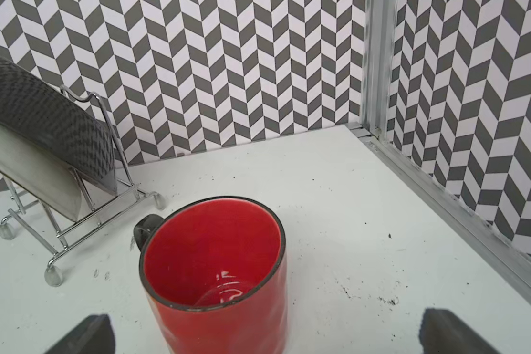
How far ahead of your fingertips is the red mug located at (x=212, y=251), counting only the way the gripper faces in centimetres? Format: JSON -> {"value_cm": 11.7}
Should the hand be moved left or right to match up with the red mug located at (x=212, y=251)? Format: JSON -> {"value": "left"}
